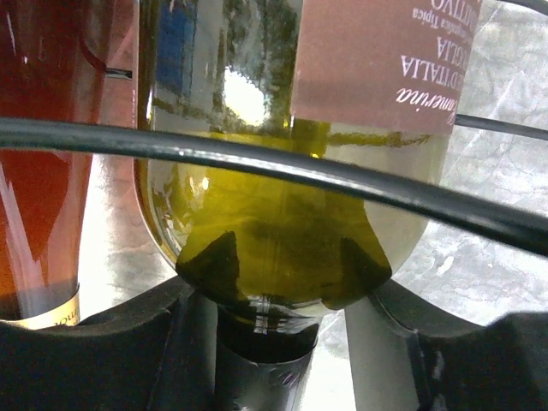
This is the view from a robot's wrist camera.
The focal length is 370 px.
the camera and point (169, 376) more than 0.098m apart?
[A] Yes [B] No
B
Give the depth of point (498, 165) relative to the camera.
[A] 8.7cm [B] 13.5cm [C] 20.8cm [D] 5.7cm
B
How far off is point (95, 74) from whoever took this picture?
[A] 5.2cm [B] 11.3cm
B
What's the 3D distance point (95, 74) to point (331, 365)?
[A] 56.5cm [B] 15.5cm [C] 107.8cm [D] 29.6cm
B
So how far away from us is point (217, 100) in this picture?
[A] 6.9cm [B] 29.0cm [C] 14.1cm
A
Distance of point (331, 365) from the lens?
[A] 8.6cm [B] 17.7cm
B
